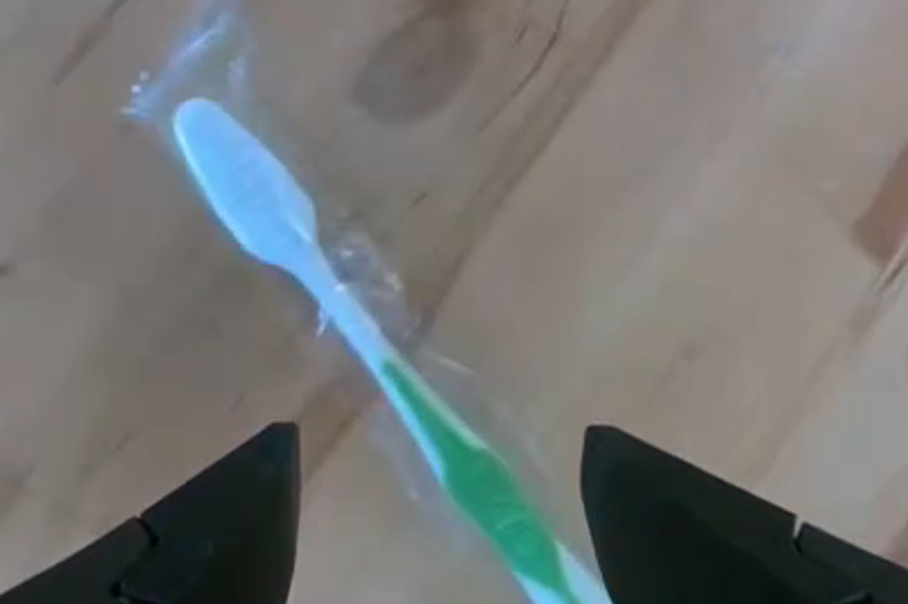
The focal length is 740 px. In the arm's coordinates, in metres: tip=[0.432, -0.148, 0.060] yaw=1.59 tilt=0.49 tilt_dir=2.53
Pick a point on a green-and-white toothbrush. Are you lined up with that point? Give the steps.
Green-and-white toothbrush: at (401, 406)
Spot straight below the gripper: (366, 437)
Gap right in the image ≈ 0.007 m
Gap up in the image ≈ 0.007 m
Image right, in the arm's axes = (cos(yaw), sin(yaw)) = (cos(1.59), sin(1.59)) = (-0.019, 1.000)
Image up, in the arm's axes = (-sin(yaw), cos(yaw)) = (-1.000, -0.019)
Move = gap right * image right + gap up * image up = 0.007 * (-0.019, 1.000) + 0.007 * (-1.000, -0.019) = (-0.007, 0.007) m
New position = tip + move = (0.432, -0.148) + (-0.007, 0.007) = (0.425, -0.141) m
Distance to move = sqrt((-0.007)^2 + 0.007^2) = 0.010 m
Lined up (within 0.02 m)? 0.010 < 0.02, so yes
